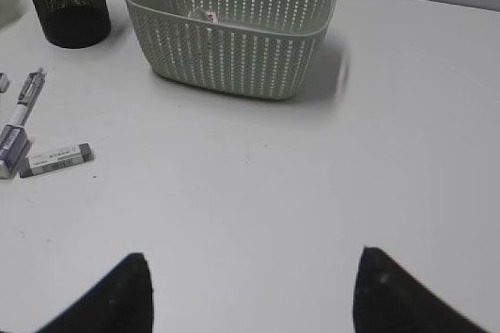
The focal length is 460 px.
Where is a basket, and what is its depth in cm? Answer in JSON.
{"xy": [262, 45], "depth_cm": 43.9}
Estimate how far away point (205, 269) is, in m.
0.379
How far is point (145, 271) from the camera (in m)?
0.111
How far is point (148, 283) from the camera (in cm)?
11.6
